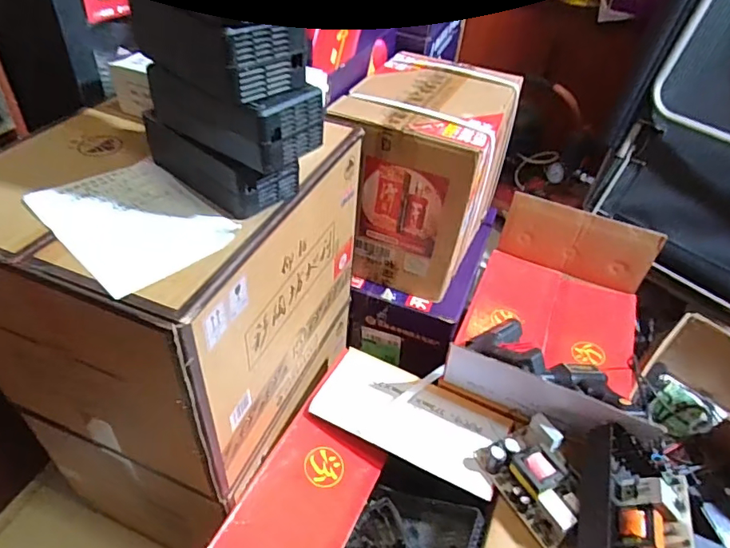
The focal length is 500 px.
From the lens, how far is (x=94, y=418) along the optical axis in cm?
61.3

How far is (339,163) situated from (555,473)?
46.7cm

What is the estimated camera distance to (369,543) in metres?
0.65

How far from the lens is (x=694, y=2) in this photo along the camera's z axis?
0.93m

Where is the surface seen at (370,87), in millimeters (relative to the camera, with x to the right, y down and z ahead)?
(8, -290, 778)

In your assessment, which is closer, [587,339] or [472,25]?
[587,339]

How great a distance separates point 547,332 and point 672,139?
509 millimetres

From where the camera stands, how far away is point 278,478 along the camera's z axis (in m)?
0.66

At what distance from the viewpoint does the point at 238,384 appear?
54.0cm

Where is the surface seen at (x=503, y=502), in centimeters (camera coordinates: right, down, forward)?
(17.8, 29.2, 64.2)

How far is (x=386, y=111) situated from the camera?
0.72 metres

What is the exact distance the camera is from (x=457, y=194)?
0.70 metres

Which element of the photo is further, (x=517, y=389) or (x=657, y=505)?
(x=517, y=389)

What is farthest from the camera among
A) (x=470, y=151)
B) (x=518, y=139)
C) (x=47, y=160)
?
(x=518, y=139)

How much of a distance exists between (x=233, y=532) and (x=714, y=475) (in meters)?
0.65

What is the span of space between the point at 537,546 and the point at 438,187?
0.47 m

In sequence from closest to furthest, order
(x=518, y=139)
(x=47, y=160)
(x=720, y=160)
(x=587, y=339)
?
(x=47, y=160) → (x=587, y=339) → (x=720, y=160) → (x=518, y=139)

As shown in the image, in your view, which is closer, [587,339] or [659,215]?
[587,339]

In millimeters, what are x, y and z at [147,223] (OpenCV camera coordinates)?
(-210, -49, 483)

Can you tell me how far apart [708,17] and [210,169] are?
982 millimetres

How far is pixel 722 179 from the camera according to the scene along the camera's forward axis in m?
0.99

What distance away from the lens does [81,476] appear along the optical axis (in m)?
0.78

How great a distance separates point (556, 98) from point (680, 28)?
0.36m
